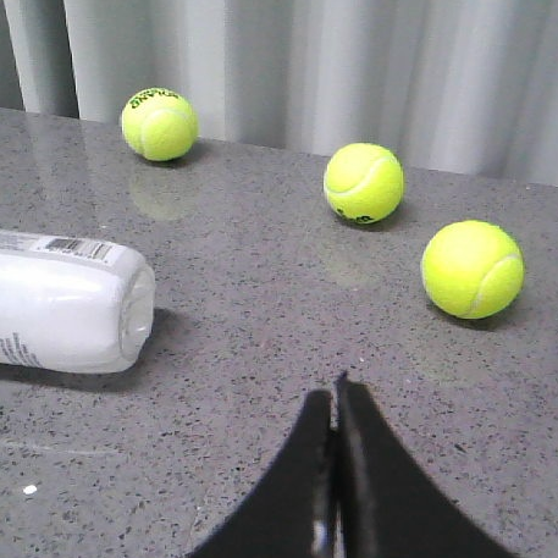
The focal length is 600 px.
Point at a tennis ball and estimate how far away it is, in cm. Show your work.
Location: (470, 263)
Edge pixels: (421, 269), (523, 269)
Apparent size = 523 − 421 = 102 px
Physical size ≈ 6.5 cm
Distance from the camera = focal length × physical size ÷ apparent size = 600 × 6.5 ÷ 102 = 38.2 cm
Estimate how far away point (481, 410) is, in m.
0.347
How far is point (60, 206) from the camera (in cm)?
49.2
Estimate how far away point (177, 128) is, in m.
0.546
